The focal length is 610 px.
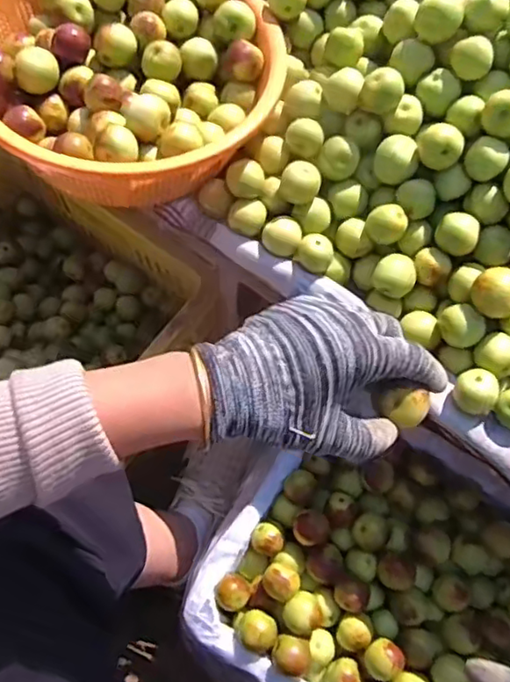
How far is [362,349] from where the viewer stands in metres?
0.331

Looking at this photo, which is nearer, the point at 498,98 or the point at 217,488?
the point at 498,98

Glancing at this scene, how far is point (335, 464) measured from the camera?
62.9 cm

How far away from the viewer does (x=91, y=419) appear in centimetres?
31.0

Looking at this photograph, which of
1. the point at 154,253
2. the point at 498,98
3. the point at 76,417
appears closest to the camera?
the point at 76,417

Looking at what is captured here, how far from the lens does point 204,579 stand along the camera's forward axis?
590mm

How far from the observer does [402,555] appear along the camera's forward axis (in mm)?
594

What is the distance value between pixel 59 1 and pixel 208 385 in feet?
1.302

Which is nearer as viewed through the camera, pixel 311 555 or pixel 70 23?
pixel 70 23

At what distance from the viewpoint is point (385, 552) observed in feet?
1.960

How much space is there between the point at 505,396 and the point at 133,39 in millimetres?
424

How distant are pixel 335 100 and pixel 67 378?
341 millimetres

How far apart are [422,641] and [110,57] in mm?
594

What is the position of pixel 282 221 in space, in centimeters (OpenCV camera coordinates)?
(2.3, -10.0, 51.3)

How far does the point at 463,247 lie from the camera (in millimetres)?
496

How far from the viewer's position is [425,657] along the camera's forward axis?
1.853ft

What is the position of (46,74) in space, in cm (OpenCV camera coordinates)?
(-17.3, -22.1, 50.3)

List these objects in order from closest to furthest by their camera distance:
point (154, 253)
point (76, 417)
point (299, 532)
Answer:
point (76, 417), point (299, 532), point (154, 253)

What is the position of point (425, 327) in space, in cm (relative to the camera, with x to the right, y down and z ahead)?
(13.8, -1.1, 50.3)

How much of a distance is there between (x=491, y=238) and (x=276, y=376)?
0.270 metres

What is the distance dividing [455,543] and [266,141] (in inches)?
16.32

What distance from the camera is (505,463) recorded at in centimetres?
47.2
